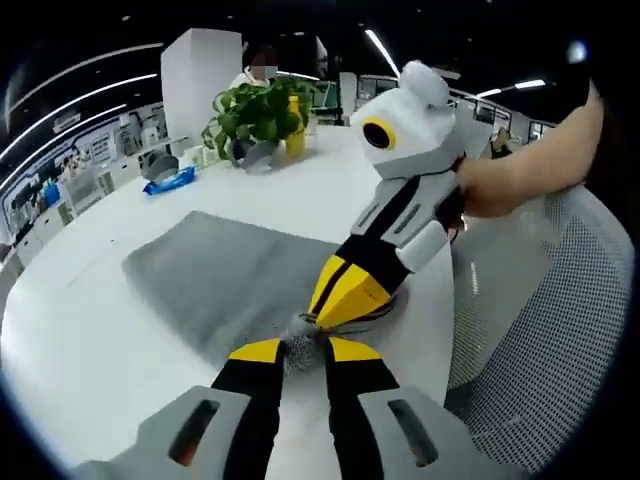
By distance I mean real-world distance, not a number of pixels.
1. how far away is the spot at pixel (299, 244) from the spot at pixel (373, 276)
approx. 175 mm
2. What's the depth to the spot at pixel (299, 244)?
approx. 283 mm
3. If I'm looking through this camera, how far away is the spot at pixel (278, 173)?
approx. 530 mm
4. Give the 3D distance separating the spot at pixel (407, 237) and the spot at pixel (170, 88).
approx. 4141 mm
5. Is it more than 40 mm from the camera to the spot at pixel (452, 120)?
yes
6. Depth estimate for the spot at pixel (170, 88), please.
approx. 2220 mm
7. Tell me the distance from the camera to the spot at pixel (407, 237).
approx. 111 mm
